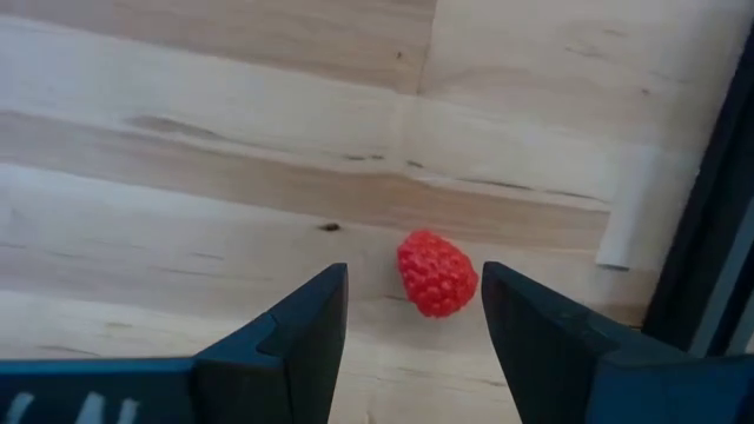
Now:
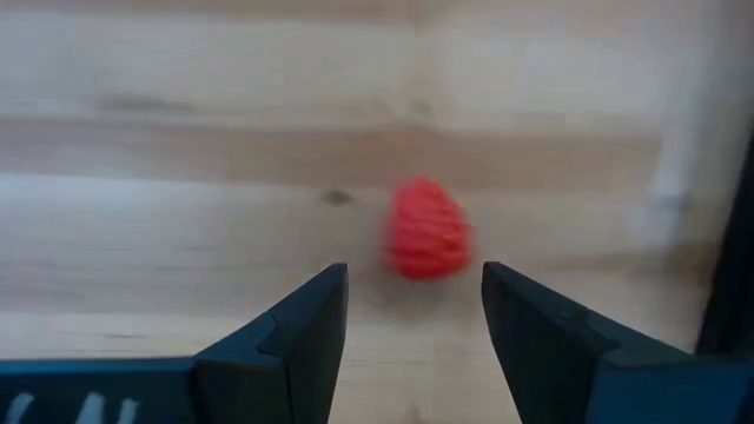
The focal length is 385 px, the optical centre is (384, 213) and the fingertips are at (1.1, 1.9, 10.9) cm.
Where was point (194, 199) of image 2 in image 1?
[205, 212]
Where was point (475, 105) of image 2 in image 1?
[458, 165]
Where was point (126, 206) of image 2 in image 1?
[140, 210]
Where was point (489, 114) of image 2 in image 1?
[469, 175]
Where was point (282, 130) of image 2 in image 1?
[290, 163]
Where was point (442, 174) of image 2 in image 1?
[423, 220]
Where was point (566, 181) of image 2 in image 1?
[524, 240]
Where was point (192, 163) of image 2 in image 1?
[206, 180]
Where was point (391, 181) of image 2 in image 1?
[380, 221]
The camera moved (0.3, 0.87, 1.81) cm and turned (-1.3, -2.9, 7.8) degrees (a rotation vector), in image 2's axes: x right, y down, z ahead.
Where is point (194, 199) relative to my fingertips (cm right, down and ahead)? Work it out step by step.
In image 1: (205, 212)
Lens distortion: small
With the camera's turn undone = (205, 212) rotated by (1.3, 2.9, -7.8) degrees = (229, 226)
Disparity in x = 229 - 194 = 35 px
Pixels from centre = 229 - 384 = -155 px
Depth = (focal length * move right - pixels from centre * move ahead) / disparity = (385 * 0.3 - (-155) * 1.81) / 35 = (115.5 - (-280.55)) / 35 = 396.05 / 35 = 11.3 cm
Right of the camera = (x - centre x) * depth / focal length = (194 - 384) * 11.3 / 385 = -5.6 cm
Down from the camera = (y - centre y) * depth / focal length = (199 - 213) * 11.3 / 385 = -0.4 cm
From the fingertips = (right, down, depth) - fingertips = (-5.6, -0.4, 11.3) - (1.1, 1.9, 10.9) = (-6.7, -2.3, 0.4) cm
Between the fingers? no
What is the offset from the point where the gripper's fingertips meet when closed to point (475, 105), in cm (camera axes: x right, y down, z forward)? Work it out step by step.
In image 1: (458, 165)
Lens distortion: small
With the camera's turn undone = (458, 165) rotated by (1.3, 2.9, -7.8) degrees = (471, 144)
Disparity in y = 144 - 105 = 39 px
Pixels from centre = 144 - 213 = -69 px
Depth = (focal length * move down - pixels from centre * move ahead) / disparity = (385 * 0.87 - (-69) * 1.81) / 39 = (334.95 - (-124.89)) / 39 = 459.84 / 39 = 11.8 cm
Right of the camera = (x - centre x) * depth / focal length = (475 - 384) * 11.8 / 385 = 2.8 cm
Down from the camera = (y - centre y) * depth / focal length = (105 - 213) * 11.8 / 385 = -3.3 cm
From the fingertips = (right, down, depth) - fingertips = (2.8, -3.3, 11.8) - (1.1, 1.9, 10.9) = (1.7, -5.2, 0.9) cm
Between the fingers? no
